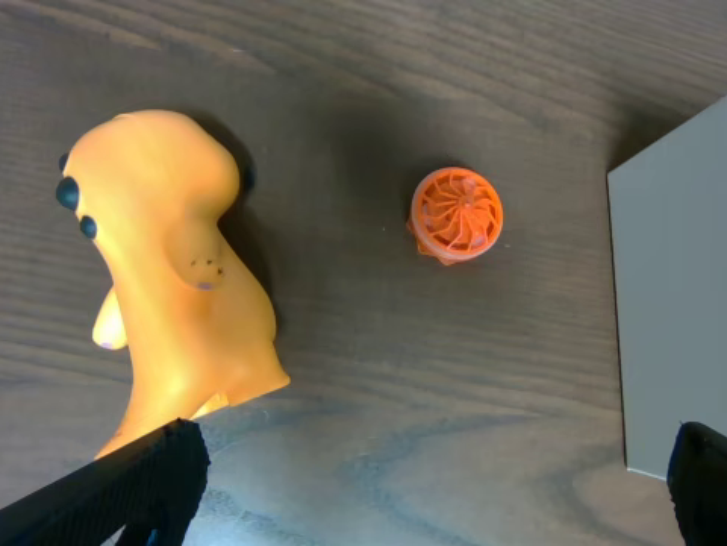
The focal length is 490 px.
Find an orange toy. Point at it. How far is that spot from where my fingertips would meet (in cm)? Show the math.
Where the fingertips would meet: pixel (426, 448), depth ≈ 9.5 cm
Orange toy: pixel (455, 222), depth ≈ 26.5 cm
Ahead = object depth - fingertip depth = 26.5 - 9.5 = 17.0 cm
Right of the fingertips ≈ 1.4 cm
Down from the fingertips ≈ -6.2 cm
Distance = √(ahead² + right² + down²) = √(17.0² + 1.4² + (-6.2)²) = 18.1 cm
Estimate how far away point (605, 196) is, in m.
0.324
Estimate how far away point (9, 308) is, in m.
0.229
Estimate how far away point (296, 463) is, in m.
0.247
